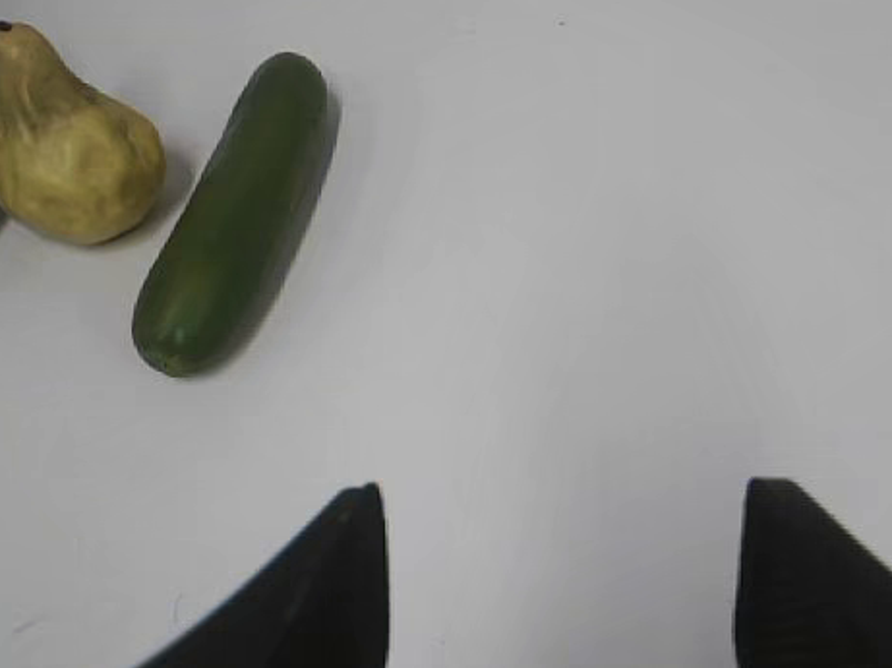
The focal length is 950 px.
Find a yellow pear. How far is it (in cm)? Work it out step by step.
Pixel: (72, 157)
Opposite edges: (2, 205), (95, 90)
Apparent span = √((95 - 2)² + (205 - 90)²) = 148 px
Physical span ≈ 6.1 cm
Depth = focal length × physical span / apparent span = 950 × 6.1 / 148 = 39.2 cm
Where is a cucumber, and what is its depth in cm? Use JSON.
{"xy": [217, 270], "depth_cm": 37.8}
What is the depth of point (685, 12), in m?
0.529
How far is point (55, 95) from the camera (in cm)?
38.6
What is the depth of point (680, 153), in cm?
46.7
